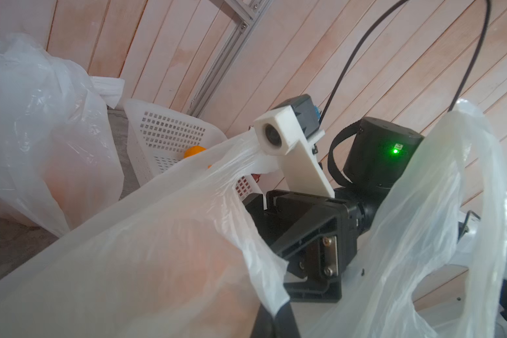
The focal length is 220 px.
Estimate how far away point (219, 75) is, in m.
0.724
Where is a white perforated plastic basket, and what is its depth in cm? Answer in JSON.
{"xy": [164, 131], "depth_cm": 52.2}
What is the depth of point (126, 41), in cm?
48.7
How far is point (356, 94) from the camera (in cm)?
62.9
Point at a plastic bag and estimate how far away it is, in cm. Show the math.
Position in the image: (51, 177)
Edge pixels: (46, 53), (46, 229)
Span in pixels = 229 − 53 = 176 px
Physical span ≈ 18.5 cm
Distance from the camera = focal length × physical span / span in pixels = 220 × 18.5 / 176 = 23.1 cm
